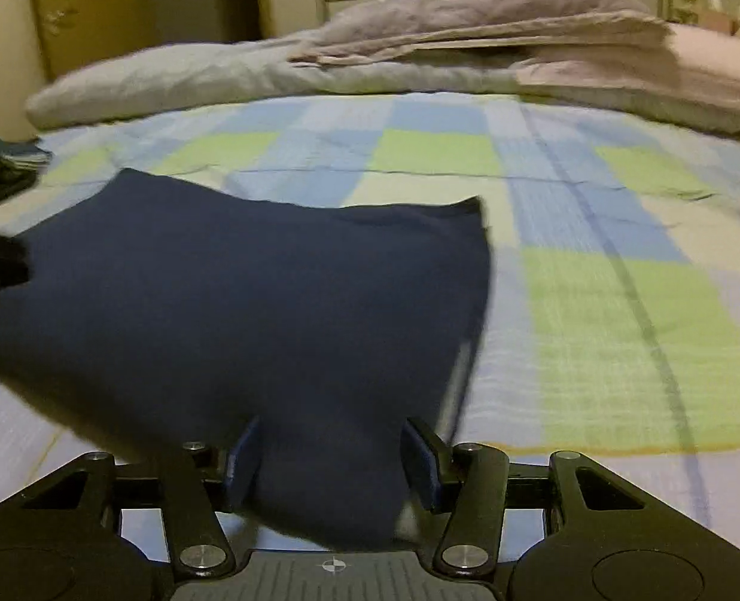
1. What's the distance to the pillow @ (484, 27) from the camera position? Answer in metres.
0.694
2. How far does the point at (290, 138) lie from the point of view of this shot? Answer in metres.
0.555
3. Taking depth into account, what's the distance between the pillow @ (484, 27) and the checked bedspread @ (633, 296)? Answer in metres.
0.671
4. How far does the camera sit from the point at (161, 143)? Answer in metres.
0.623
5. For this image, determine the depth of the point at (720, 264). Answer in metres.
0.285
